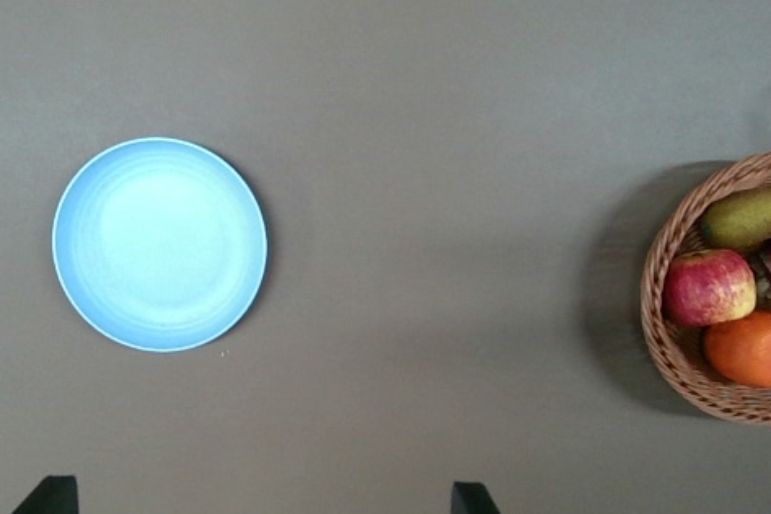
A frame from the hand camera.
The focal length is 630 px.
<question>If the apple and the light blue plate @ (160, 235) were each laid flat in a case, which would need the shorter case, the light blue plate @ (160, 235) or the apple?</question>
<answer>the apple</answer>
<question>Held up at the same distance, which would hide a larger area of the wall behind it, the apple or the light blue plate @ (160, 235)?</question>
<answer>the light blue plate</answer>
